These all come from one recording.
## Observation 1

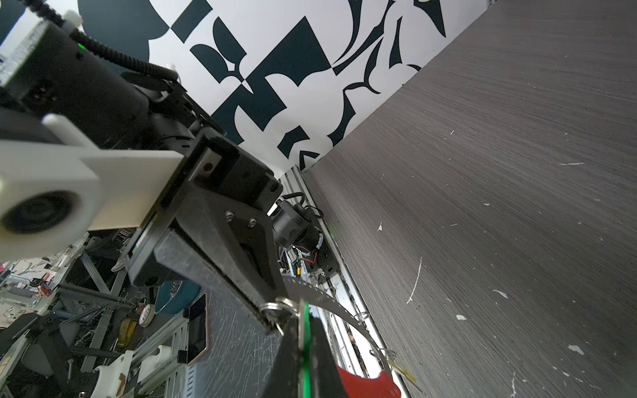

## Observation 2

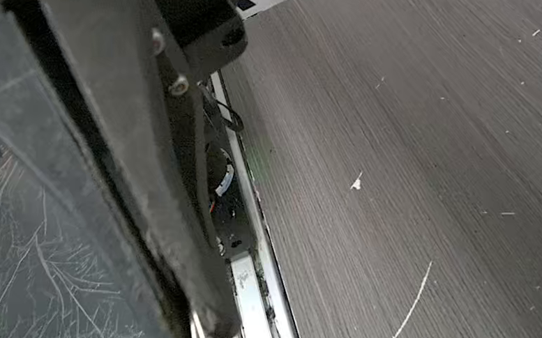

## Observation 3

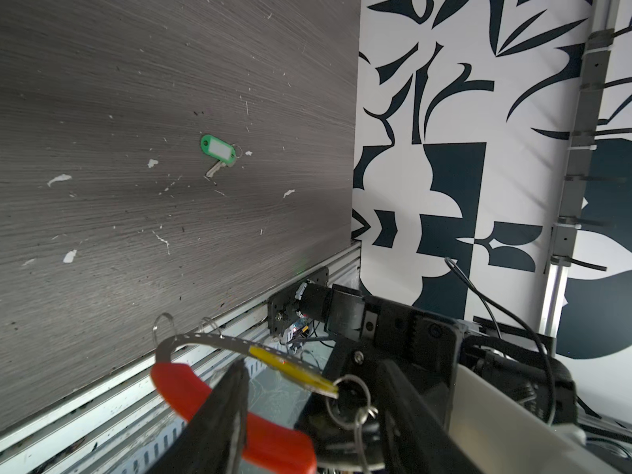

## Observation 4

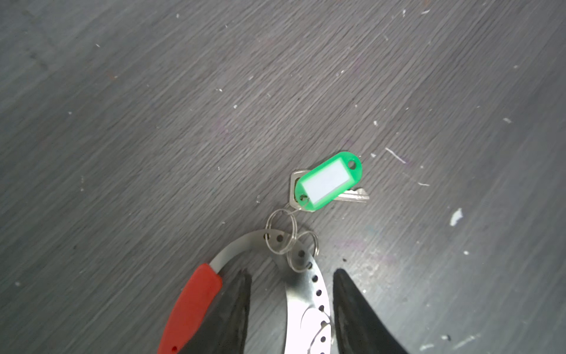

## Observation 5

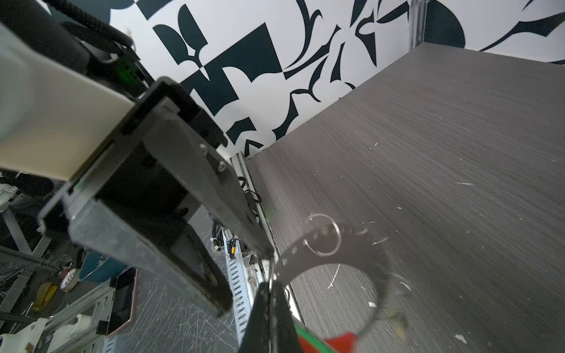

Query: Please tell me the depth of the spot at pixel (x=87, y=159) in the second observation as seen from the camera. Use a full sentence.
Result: The camera sees the spot at pixel (x=87, y=159) in the second observation at a depth of 3.6 inches.
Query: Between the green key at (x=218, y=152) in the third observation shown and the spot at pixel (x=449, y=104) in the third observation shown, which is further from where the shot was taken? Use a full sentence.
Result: Seen from the camera, of the spot at pixel (x=449, y=104) in the third observation shown and the green key at (x=218, y=152) in the third observation shown the further one is the spot at pixel (x=449, y=104) in the third observation shown.
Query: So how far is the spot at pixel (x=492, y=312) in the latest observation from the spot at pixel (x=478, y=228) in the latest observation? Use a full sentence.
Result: The distance of the spot at pixel (x=492, y=312) in the latest observation from the spot at pixel (x=478, y=228) in the latest observation is about 4.5 inches.
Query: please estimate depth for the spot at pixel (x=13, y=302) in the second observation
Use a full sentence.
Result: The distance from the camera to the spot at pixel (x=13, y=302) in the second observation is 20.7 inches.
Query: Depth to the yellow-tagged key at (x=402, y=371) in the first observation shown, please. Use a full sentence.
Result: The yellow-tagged key at (x=402, y=371) in the first observation shown lies at roughly 12.3 inches from the camera.
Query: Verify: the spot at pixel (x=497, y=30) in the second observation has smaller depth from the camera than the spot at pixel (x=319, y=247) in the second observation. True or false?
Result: false
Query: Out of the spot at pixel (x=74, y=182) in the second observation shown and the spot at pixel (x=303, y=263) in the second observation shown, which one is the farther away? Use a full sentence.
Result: Between the spot at pixel (x=74, y=182) in the second observation shown and the spot at pixel (x=303, y=263) in the second observation shown, the greater distance from the camera belongs to the spot at pixel (x=303, y=263) in the second observation shown.
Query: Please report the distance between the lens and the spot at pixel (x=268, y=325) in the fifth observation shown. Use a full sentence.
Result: The range from the camera to the spot at pixel (x=268, y=325) in the fifth observation shown is 2.6 inches.
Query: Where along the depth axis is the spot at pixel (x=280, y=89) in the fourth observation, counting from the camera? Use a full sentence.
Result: The camera sees the spot at pixel (x=280, y=89) in the fourth observation at a depth of 5.3 inches.
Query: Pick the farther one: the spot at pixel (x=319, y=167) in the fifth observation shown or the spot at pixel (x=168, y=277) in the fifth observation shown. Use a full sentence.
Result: Of the two, the spot at pixel (x=319, y=167) in the fifth observation shown and the spot at pixel (x=168, y=277) in the fifth observation shown, the farther is the spot at pixel (x=319, y=167) in the fifth observation shown.
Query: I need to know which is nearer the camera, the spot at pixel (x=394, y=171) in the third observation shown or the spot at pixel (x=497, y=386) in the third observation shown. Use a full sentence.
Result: The spot at pixel (x=394, y=171) in the third observation shown and the spot at pixel (x=497, y=386) in the third observation shown differ in depth, and the closer of them is the spot at pixel (x=497, y=386) in the third observation shown.
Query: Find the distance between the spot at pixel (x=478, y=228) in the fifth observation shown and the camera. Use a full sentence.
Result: The photo places the spot at pixel (x=478, y=228) in the fifth observation shown at a depth of 12.6 inches.
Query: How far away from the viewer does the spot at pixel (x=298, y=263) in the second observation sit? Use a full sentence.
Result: The spot at pixel (x=298, y=263) in the second observation lies at roughly 18.1 inches from the camera.
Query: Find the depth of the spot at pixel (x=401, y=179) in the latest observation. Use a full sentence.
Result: Measured from the camera, the spot at pixel (x=401, y=179) in the latest observation is 16.5 inches away.
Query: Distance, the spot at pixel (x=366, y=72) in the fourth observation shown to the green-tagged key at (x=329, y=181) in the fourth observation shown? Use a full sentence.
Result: distance from the spot at pixel (x=366, y=72) in the fourth observation shown to the green-tagged key at (x=329, y=181) in the fourth observation shown is roughly 3.1 inches
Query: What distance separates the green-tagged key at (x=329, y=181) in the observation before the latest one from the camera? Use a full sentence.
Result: In camera coordinates, the green-tagged key at (x=329, y=181) in the observation before the latest one has a depth of 5.0 inches.
